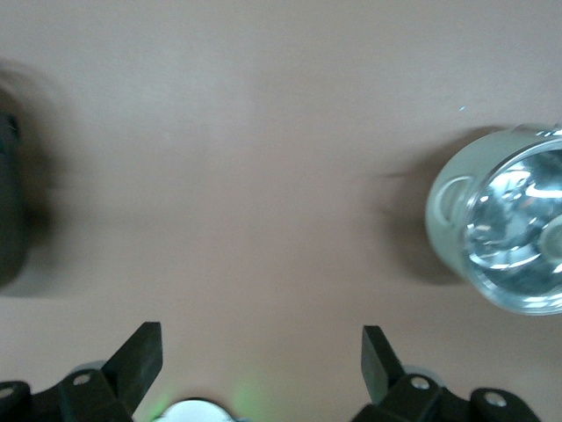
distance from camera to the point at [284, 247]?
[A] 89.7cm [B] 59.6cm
B
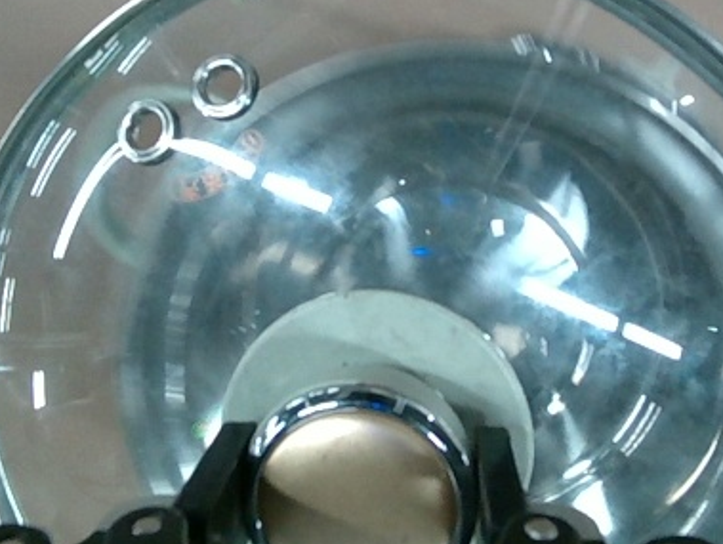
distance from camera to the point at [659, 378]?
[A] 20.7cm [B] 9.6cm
A
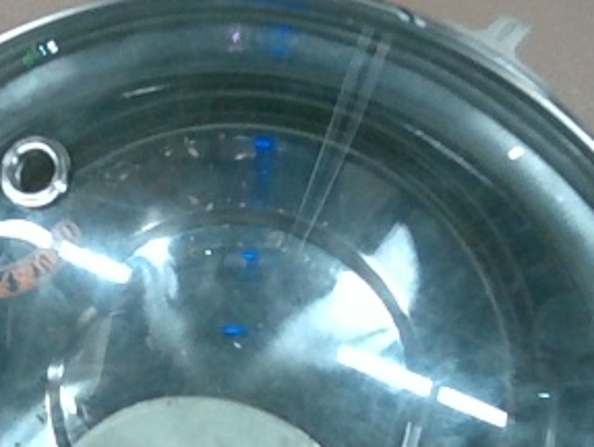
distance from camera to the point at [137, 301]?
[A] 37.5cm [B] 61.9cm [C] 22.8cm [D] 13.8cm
C
